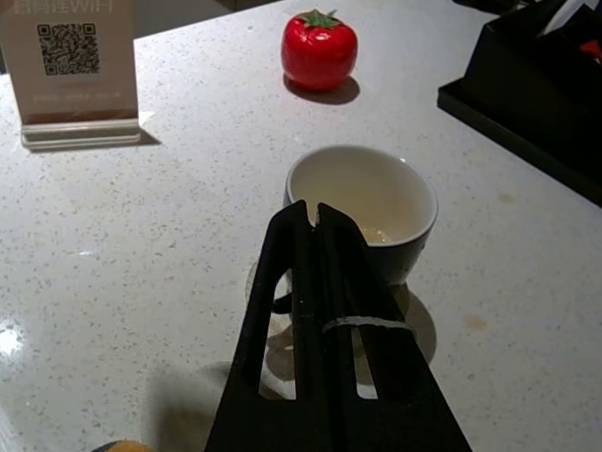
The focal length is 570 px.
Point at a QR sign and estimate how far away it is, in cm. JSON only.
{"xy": [70, 43], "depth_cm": 45.3}
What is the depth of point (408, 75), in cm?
63.4
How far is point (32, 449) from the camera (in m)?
0.315
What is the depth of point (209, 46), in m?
0.639
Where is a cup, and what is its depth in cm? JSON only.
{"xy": [349, 177], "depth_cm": 38.0}
